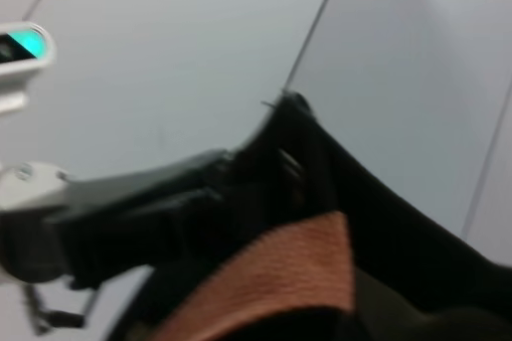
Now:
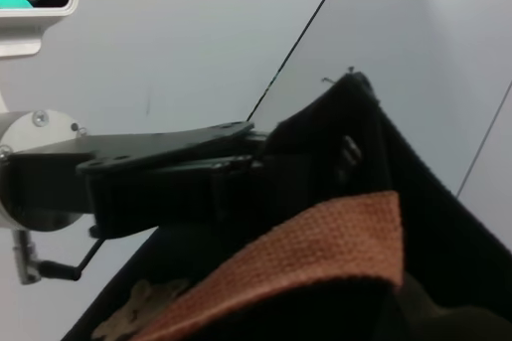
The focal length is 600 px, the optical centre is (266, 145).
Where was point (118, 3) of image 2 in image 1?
[119, 40]
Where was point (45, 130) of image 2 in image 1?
[30, 183]
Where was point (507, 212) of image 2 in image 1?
out of view
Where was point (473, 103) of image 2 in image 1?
[483, 93]
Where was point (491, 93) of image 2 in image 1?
[499, 81]
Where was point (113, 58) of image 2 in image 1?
[120, 93]
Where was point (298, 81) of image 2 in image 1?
[306, 91]
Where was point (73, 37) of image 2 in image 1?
[78, 78]
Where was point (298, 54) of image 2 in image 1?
[303, 65]
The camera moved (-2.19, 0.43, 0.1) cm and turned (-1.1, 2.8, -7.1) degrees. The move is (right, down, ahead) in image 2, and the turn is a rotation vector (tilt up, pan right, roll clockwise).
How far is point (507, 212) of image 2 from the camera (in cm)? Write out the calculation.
Same point in image 1: out of view, so can't triangulate
Depth: about 67.8 cm
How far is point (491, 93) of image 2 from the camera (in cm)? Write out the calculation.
Same point in image 1: (499, 81)
Lens distortion: small
Corrected for the turn = (499, 81) rotated by (1.1, -2.8, 7.1) degrees = (473, 98)
Parallax in x = 473 - 491 = -18 px
Pixels from centre = 473 - 266 = 207 px
Depth = (focal length * move right - pixels from centre * move ahead) / parallax = (600 * (-2.19) - 207 * 0.1) / (-18) = (-1314 - 20.7) / (-18) = -1334.7 / (-18) = 74.2 cm
